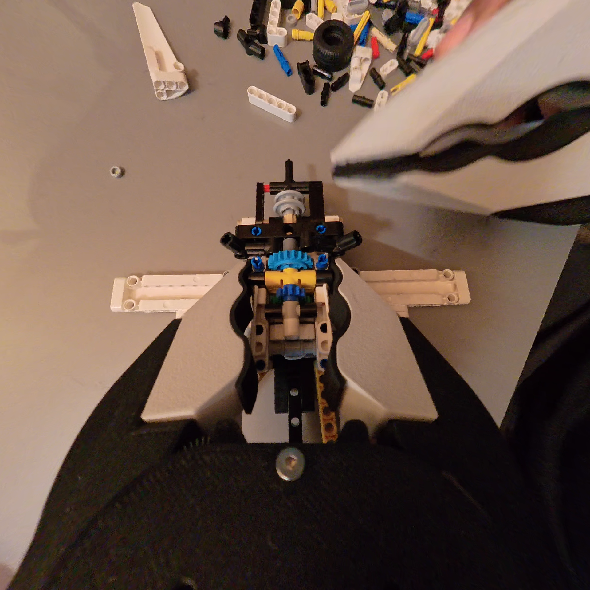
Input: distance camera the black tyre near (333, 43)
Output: About 18.9 cm
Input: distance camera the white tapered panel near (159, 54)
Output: About 18.9 cm
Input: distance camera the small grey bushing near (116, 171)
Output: About 18.2 cm
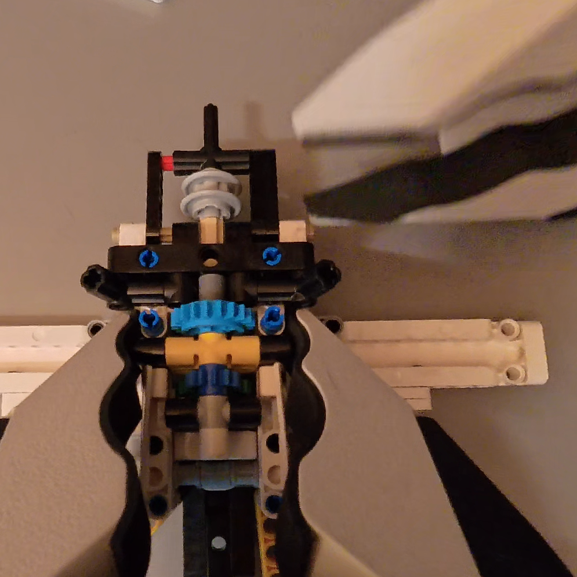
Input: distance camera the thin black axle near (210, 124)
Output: About 15.6 cm
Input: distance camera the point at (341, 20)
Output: About 20.4 cm
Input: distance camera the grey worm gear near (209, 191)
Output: About 14.2 cm
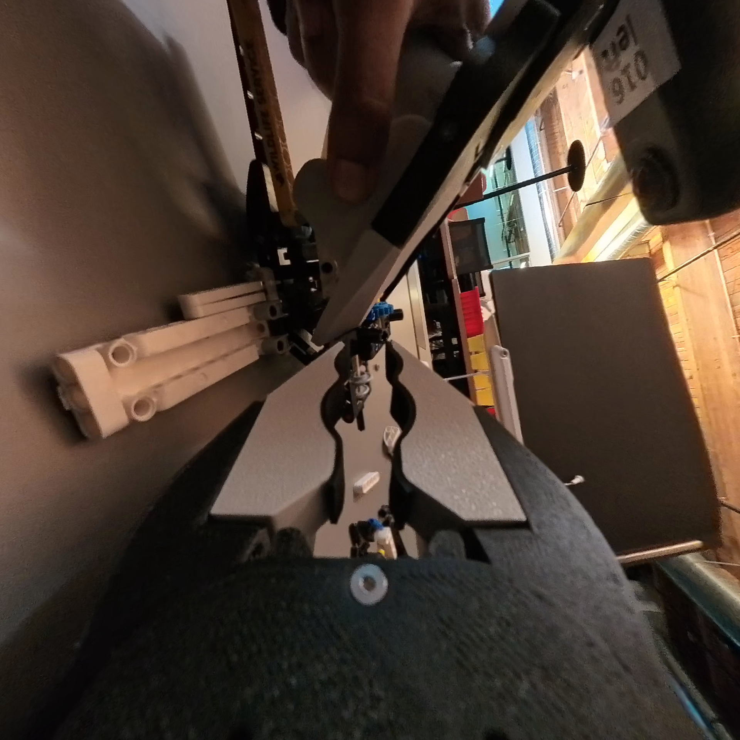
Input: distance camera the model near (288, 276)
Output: About 15.4 cm
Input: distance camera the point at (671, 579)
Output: About 413.1 cm
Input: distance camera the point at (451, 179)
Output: About 10.8 cm
